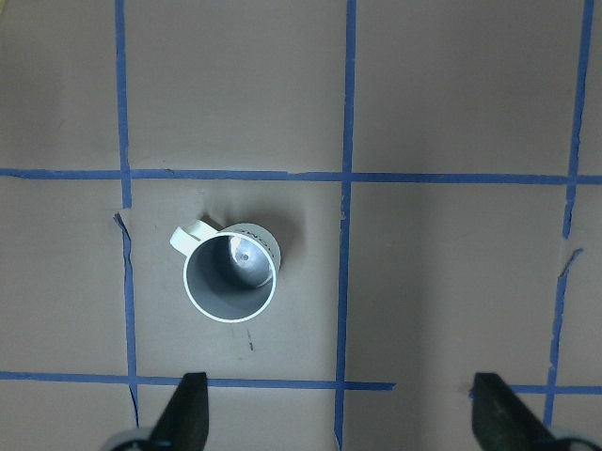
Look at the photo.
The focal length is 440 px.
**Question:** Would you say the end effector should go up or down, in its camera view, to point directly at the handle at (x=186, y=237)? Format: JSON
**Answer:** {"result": "up"}

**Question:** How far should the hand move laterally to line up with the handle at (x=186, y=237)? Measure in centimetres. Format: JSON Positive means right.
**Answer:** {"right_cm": -12.3}

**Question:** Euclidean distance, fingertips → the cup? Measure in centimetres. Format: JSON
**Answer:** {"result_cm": 34.1}

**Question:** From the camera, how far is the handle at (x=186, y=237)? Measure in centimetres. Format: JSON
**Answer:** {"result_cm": 40.4}

